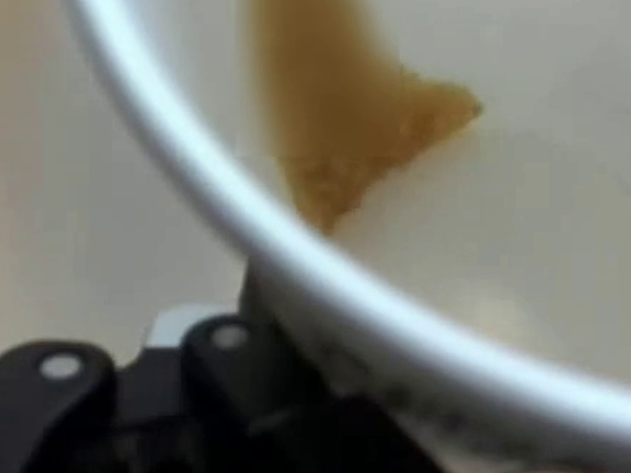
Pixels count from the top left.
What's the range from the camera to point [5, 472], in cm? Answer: About 9.5 centimeters.
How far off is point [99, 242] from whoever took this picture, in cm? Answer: About 36.0 centimeters.
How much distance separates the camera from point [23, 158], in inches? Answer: About 13.5 inches.
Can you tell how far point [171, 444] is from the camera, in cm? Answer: About 11.6 centimeters.
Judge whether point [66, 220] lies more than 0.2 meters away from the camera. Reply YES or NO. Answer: YES.
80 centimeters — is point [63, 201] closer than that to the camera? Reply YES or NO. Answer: YES.
